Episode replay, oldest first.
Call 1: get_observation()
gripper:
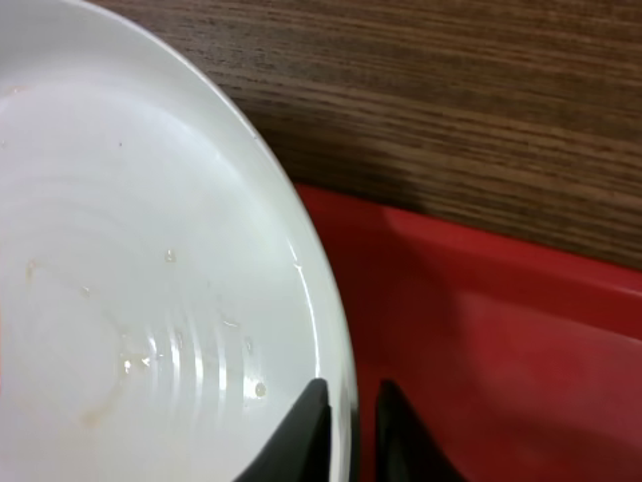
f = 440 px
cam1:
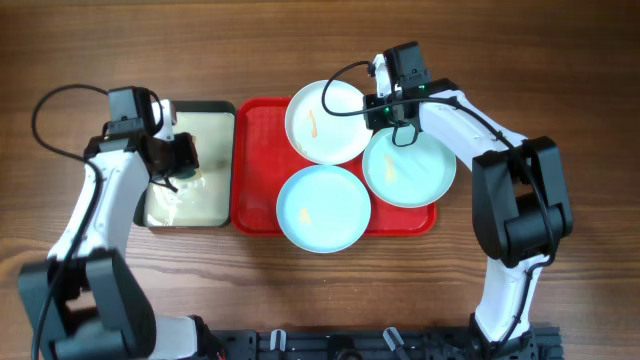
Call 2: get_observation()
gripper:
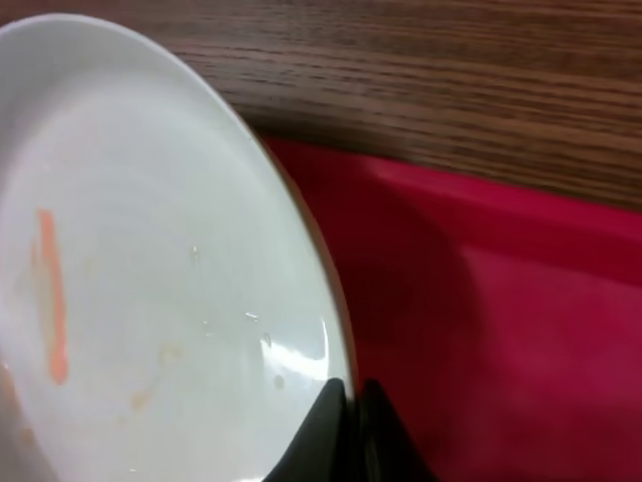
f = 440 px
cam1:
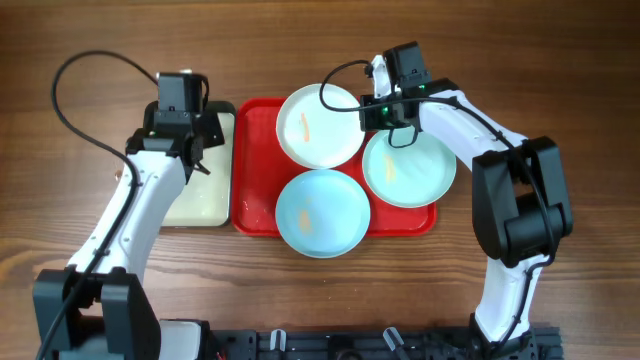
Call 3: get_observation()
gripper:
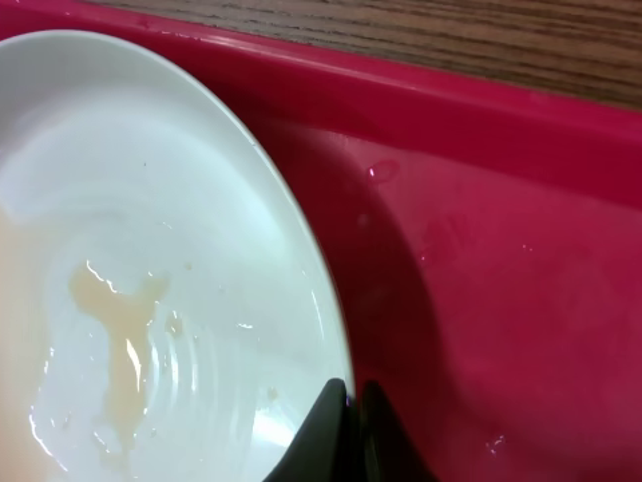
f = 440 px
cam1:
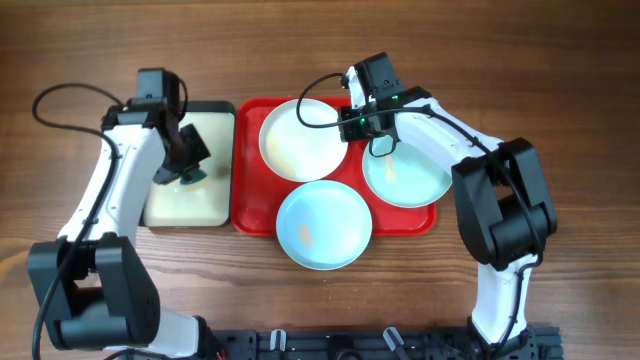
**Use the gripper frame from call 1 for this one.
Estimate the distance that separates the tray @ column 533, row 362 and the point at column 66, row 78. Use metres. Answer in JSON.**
{"estimate_m": 0.144}

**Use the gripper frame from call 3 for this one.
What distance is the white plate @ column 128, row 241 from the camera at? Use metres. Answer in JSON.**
{"estimate_m": 0.136}

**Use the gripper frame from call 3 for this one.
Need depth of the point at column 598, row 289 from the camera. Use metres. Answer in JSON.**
{"estimate_m": 0.089}

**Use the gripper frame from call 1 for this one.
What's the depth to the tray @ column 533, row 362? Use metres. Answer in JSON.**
{"estimate_m": 0.104}

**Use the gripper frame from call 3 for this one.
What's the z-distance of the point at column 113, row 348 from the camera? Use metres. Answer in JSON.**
{"estimate_m": 0.140}

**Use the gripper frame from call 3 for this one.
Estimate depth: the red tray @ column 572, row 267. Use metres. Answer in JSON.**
{"estimate_m": 0.091}

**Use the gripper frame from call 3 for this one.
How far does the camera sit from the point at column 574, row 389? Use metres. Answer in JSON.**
{"estimate_m": 0.091}

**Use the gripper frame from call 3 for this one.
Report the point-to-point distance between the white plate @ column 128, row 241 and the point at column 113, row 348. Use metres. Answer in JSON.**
{"estimate_m": 0.034}

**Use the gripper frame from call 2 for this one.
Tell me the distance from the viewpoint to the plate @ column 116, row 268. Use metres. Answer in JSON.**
{"estimate_m": 0.139}

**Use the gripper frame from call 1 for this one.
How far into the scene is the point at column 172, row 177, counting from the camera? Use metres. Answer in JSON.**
{"estimate_m": 0.114}

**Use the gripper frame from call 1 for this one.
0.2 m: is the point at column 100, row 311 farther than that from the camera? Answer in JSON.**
{"estimate": false}

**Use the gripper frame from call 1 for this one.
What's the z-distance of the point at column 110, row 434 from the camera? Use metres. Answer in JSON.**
{"estimate_m": 0.119}

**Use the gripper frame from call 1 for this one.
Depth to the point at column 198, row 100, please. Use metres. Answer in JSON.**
{"estimate_m": 0.108}

